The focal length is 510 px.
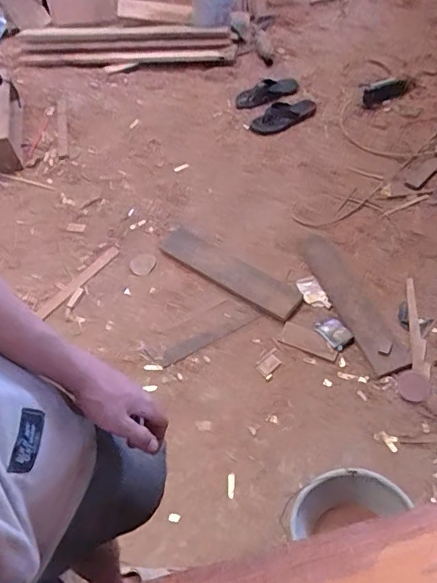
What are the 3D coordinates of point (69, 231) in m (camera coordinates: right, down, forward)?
(-0.538, -0.214, 1.913)

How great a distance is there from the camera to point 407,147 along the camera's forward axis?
202.5 cm

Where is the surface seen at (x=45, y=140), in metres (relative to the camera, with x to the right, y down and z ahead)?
(-0.738, -0.636, 2.290)

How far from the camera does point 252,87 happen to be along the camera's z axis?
2399mm

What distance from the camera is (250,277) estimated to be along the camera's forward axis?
168.8 centimetres

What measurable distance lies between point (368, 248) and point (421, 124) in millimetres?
750

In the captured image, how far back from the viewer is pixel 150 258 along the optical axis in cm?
177.3

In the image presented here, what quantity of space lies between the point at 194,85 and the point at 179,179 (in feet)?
2.260

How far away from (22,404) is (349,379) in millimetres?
1126

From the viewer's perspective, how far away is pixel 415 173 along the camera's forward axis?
1.914m

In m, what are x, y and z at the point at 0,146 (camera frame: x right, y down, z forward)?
(-0.884, -0.581, 2.184)

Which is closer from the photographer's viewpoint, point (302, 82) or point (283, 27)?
point (302, 82)

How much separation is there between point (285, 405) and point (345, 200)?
2.728 feet

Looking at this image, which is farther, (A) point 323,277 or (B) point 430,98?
(B) point 430,98

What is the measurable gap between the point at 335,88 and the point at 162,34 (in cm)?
90.4

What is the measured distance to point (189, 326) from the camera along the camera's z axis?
161.1 cm

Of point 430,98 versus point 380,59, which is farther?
point 380,59

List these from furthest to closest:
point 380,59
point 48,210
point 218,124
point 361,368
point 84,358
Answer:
point 380,59 > point 218,124 > point 48,210 > point 361,368 > point 84,358

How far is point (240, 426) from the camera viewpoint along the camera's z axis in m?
1.387

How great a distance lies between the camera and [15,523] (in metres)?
0.440

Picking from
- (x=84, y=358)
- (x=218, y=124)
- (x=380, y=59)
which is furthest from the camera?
(x=380, y=59)

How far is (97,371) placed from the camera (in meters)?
0.511

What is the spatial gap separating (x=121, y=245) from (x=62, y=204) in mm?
354
